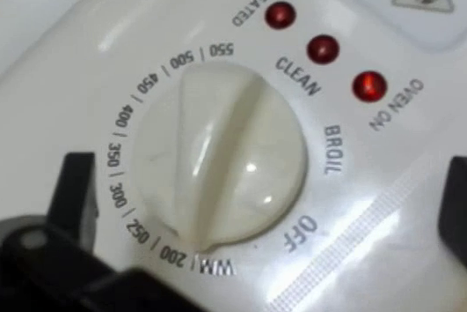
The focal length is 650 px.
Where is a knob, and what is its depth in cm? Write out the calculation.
Position in the image: (219, 152)
Opposite edges: (161, 219), (280, 94)
Size in the image = sqrt((280 - 161)^2 + (219 - 94)^2) = 173 px
True size: about 5.0 cm
Distance = focal length * true size / size in the image = 650 * 5.0 / 173 = 18.8 cm
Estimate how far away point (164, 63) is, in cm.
21.0
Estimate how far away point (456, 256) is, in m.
0.154
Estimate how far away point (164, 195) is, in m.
0.187
